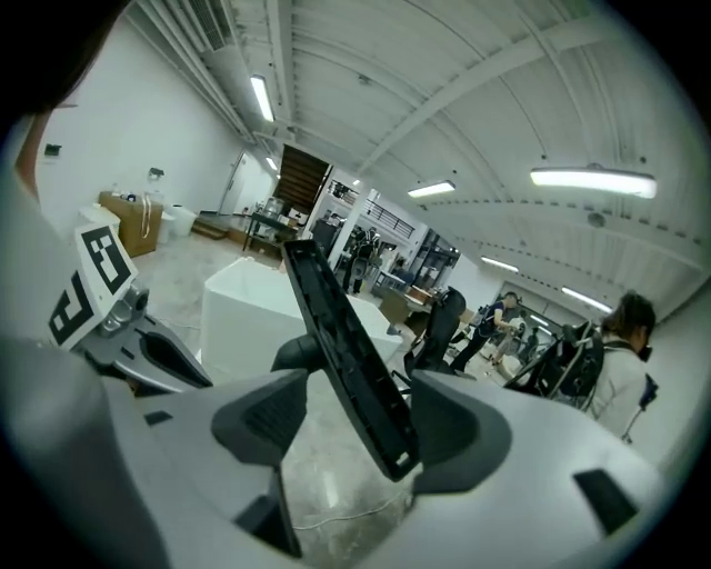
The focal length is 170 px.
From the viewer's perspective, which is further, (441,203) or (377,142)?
(441,203)

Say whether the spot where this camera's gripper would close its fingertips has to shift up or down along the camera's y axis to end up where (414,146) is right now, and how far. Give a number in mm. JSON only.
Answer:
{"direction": "up", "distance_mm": 2208}

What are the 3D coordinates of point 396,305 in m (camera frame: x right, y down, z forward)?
(0.557, 0.247, 2.368)

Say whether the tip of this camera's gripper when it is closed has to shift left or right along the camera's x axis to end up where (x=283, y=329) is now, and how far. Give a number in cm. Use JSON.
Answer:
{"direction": "left", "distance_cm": 44.1}

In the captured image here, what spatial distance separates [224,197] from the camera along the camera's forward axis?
12.590 feet

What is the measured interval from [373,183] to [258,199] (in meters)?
3.931

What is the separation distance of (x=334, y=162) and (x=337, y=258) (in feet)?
7.601

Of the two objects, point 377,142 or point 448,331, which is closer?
point 448,331

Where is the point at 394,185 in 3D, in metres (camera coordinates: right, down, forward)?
(0.910, -2.495, 3.639)

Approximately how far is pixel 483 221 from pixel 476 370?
125.54 inches

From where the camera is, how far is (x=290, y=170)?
386.4 cm

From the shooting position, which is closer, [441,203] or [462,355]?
[462,355]

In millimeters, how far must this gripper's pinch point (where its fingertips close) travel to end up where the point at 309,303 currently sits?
57

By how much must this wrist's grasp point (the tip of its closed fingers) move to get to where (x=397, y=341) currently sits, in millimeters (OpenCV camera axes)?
(331, 385, 1205)

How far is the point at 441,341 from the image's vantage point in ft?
3.862

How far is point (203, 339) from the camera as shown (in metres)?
0.819

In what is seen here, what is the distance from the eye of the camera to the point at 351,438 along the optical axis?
35.23 inches

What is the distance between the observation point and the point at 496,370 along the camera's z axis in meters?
3.396

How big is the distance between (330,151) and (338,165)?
1.162 ft

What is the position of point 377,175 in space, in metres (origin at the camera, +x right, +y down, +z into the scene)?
(0.467, -2.665, 3.504)

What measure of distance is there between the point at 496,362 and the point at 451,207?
4.249 m

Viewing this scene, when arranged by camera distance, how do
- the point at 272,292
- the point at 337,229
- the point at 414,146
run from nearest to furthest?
the point at 272,292 → the point at 414,146 → the point at 337,229

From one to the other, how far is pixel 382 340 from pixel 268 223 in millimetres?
3314

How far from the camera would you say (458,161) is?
6.108 feet

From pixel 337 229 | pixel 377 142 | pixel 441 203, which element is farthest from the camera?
pixel 337 229

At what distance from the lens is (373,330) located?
1313 mm

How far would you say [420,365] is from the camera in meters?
1.274
